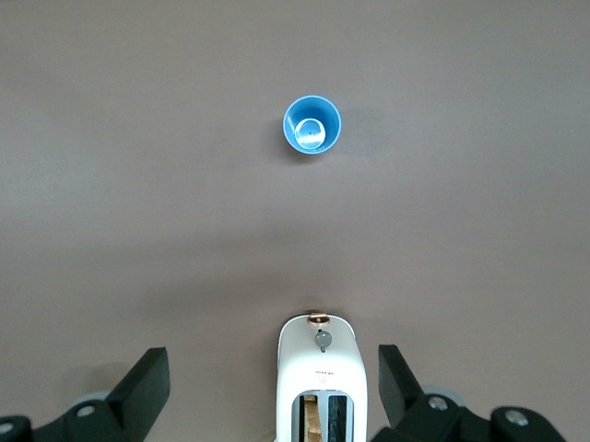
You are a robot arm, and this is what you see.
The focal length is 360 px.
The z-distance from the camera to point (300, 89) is 60 cm.
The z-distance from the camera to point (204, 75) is 60 cm.
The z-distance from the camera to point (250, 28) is 59 cm.
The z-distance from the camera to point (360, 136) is 61 cm.
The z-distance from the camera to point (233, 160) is 62 cm.
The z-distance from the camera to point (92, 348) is 67 cm.
